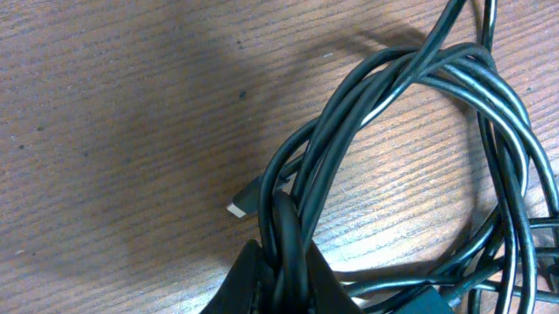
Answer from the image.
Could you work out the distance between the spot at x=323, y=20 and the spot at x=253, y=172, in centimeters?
7.4 cm
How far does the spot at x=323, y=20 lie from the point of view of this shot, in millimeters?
126 mm
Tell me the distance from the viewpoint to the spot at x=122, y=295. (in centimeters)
11.4 cm
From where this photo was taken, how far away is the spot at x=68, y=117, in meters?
0.111 m
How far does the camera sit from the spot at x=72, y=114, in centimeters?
11.2 cm
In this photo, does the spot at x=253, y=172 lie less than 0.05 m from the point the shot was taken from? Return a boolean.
False
